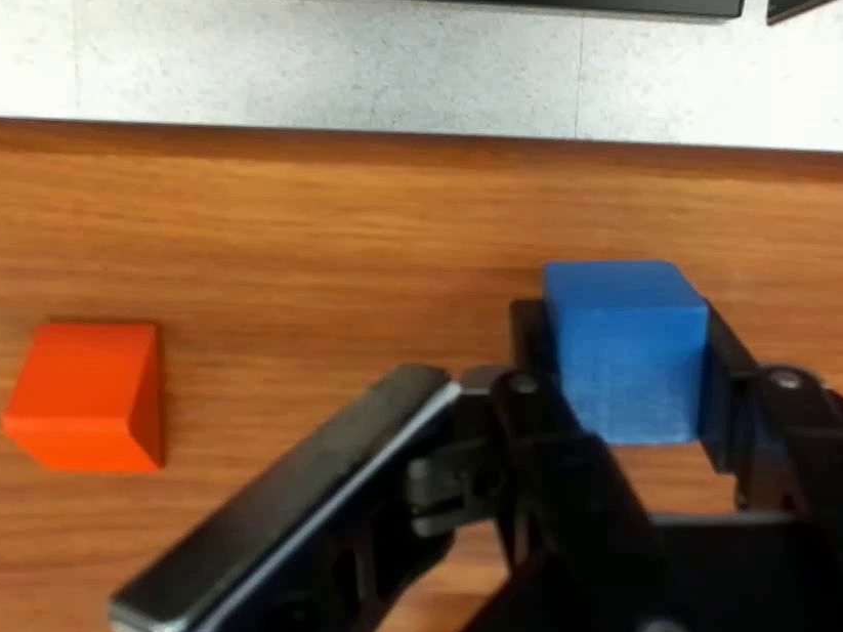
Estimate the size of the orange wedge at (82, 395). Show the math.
Actual size ~ 3.8 cm
Opposite edges: (82, 322), (82, 471)
Size in pixels = 471 - 322 = 149 px
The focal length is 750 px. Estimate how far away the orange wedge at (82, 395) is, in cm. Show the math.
Depth = focal length * actual size / size in pixels = 750 * 3.8 / 149 = 19.1 cm
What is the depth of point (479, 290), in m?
0.190
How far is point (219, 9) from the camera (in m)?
0.830
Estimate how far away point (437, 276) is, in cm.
18.9
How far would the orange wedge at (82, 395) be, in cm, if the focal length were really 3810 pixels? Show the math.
Depth = focal length * actual size / size in pixels = 3810 * 3.8 / 149 = 97.2 cm
